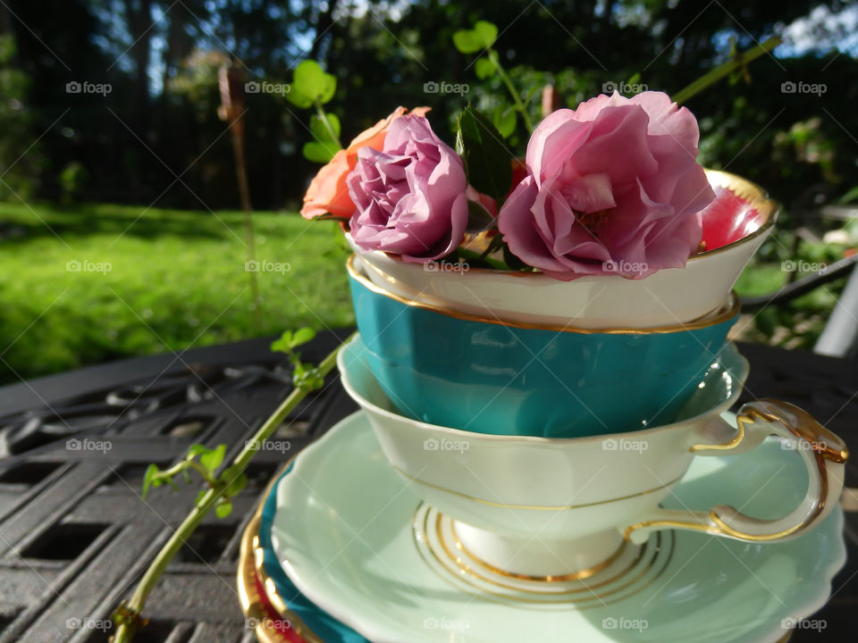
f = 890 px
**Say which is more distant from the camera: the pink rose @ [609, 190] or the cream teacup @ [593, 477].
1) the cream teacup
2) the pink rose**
1

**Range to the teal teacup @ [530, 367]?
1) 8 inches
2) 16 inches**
1

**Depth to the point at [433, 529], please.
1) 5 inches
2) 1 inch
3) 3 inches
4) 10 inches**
4

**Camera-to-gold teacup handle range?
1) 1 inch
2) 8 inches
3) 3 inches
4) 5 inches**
2

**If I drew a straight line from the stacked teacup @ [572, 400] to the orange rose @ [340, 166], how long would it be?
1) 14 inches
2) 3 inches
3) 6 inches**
2

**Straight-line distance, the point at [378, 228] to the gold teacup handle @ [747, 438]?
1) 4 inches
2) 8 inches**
1

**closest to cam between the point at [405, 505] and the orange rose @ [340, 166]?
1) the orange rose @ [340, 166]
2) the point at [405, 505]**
1

